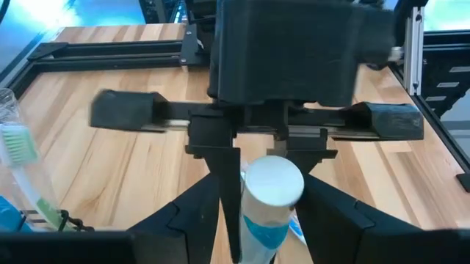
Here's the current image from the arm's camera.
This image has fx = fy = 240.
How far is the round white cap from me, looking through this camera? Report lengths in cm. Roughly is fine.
9 centimeters

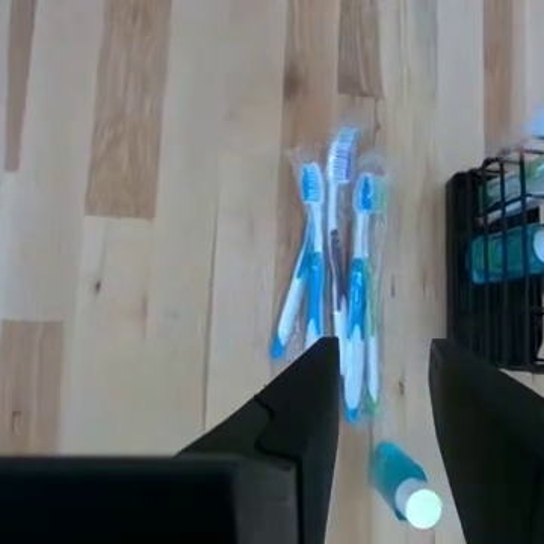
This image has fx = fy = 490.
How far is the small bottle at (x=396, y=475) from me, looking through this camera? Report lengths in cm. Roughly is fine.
31 centimeters

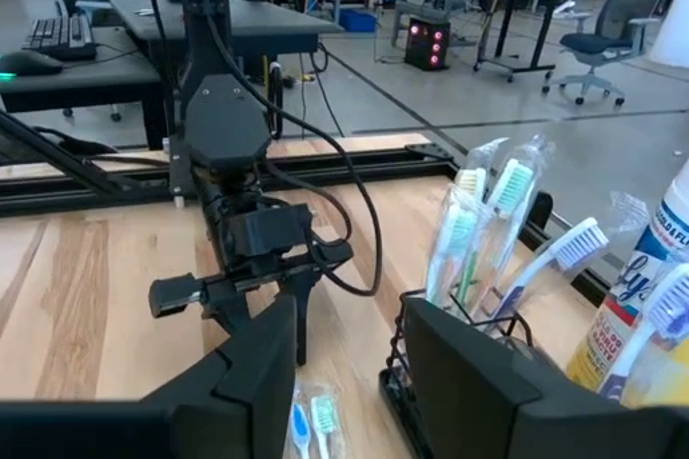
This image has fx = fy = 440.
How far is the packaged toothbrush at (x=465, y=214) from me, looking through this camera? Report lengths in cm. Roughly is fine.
22 centimeters

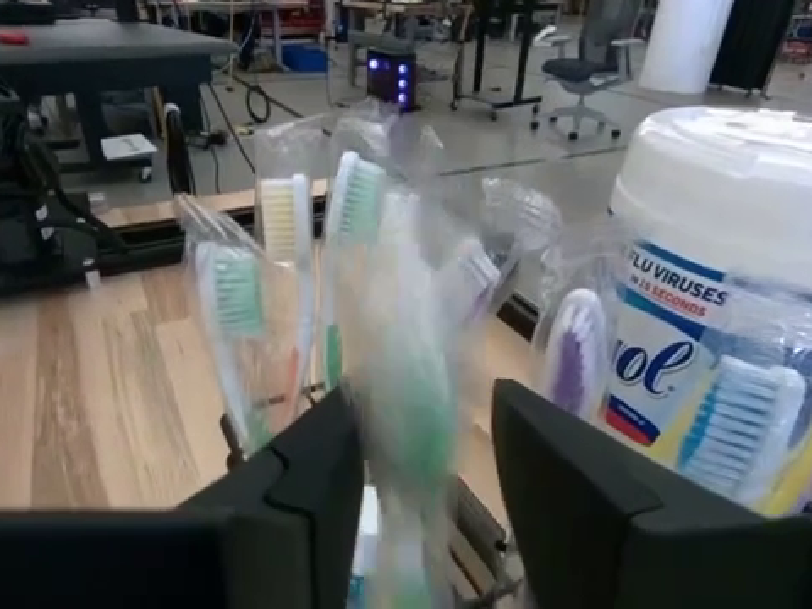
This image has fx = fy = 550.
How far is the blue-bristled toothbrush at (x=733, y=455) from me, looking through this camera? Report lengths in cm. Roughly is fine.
12 centimeters

